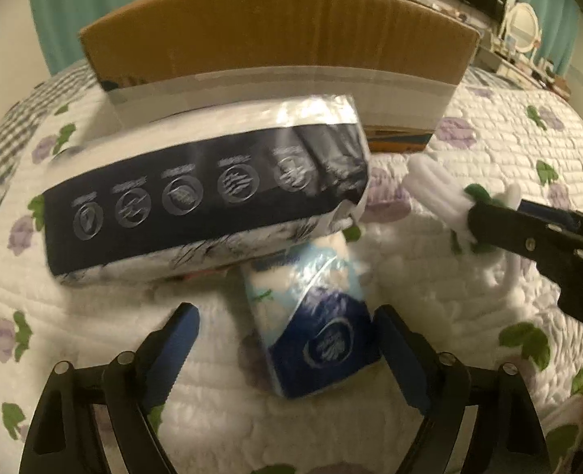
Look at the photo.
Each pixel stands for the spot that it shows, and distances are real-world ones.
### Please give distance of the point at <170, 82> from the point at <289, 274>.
10.6 cm

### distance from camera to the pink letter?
This photo doesn't show any pink letter.

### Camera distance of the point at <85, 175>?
5.4 cm

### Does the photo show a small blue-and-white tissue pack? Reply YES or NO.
YES

